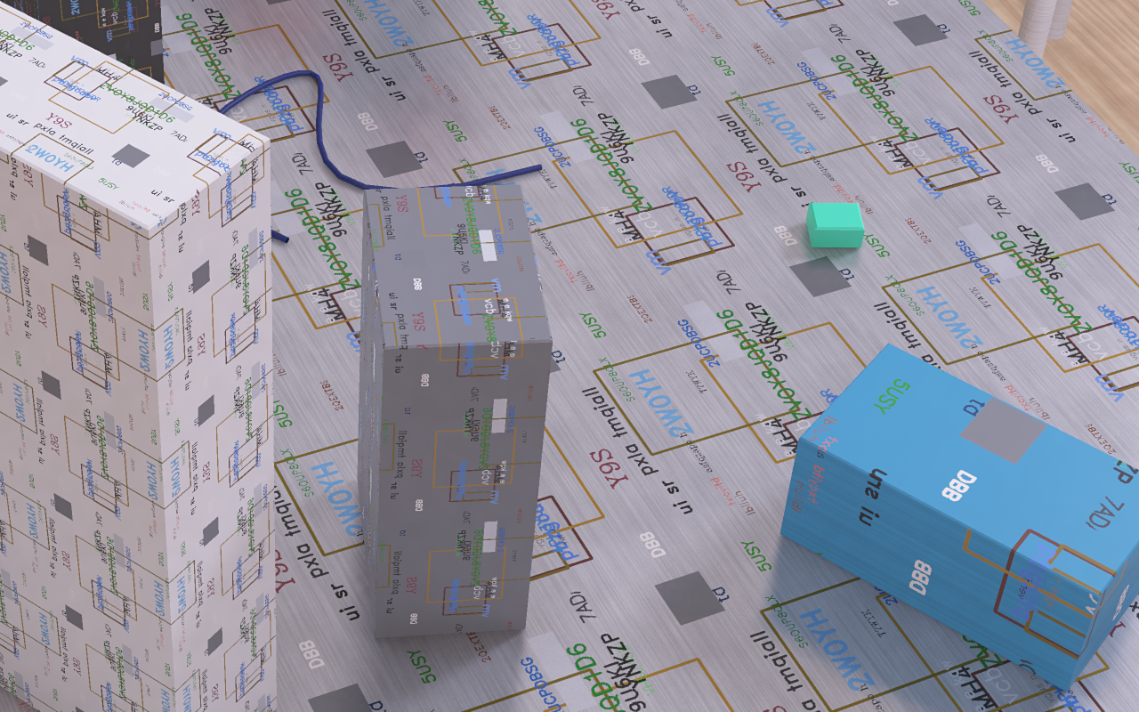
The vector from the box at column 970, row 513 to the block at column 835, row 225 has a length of 23.8 cm.
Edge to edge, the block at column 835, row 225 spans 2.7 cm.
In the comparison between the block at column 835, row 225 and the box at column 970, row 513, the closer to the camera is the box.
